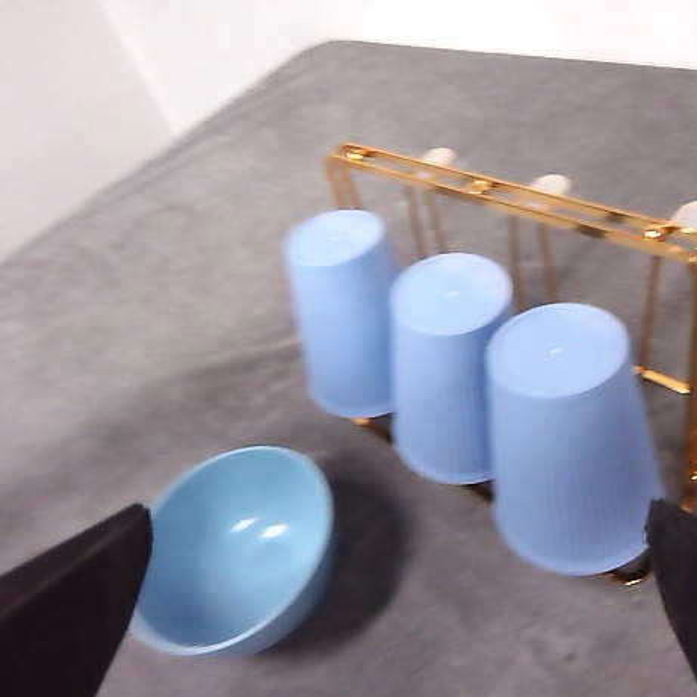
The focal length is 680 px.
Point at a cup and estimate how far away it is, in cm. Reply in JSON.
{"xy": [573, 454], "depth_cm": 27.7}
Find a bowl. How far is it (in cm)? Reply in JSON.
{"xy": [238, 573], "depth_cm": 40.9}
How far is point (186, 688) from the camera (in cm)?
38.0
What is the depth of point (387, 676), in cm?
35.3
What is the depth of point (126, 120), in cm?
141.5
